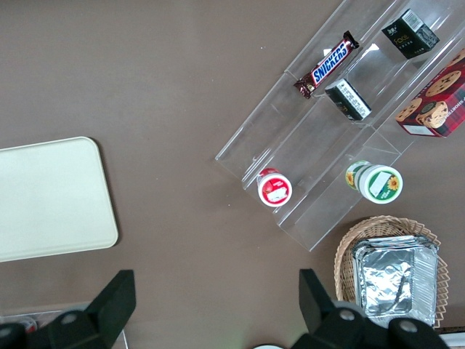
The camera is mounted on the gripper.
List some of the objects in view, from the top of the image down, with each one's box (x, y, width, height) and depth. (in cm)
- clear plastic tray: [216, 0, 249, 250]; 60.8 cm
- chocolate bar: [294, 31, 66, 68]; 50.6 cm
- small black box: [326, 79, 45, 42]; 43.4 cm
- white green container: [346, 161, 57, 43]; 39.0 cm
- white red container: [257, 168, 35, 39]; 41.3 cm
- wicker basket: [334, 216, 116, 112]; 62.9 cm

